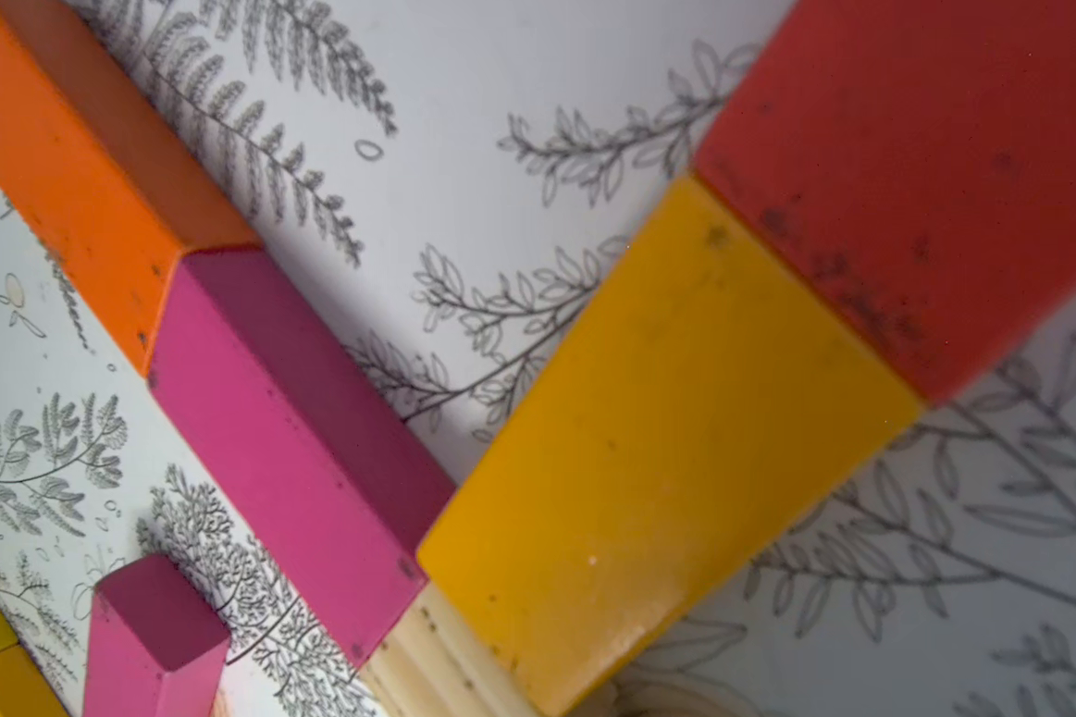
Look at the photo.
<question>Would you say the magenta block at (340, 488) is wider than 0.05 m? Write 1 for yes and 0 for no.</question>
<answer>0</answer>
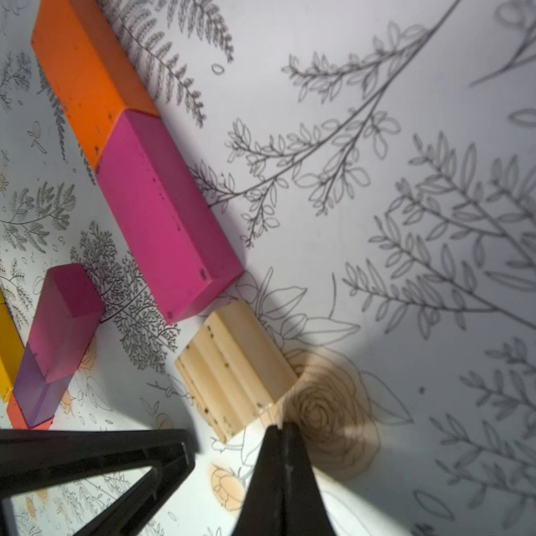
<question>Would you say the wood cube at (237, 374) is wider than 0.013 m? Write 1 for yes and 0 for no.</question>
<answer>1</answer>
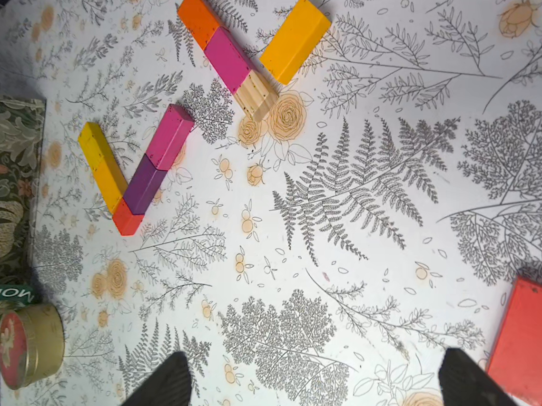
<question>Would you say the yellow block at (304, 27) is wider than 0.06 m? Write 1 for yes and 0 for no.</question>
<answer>0</answer>
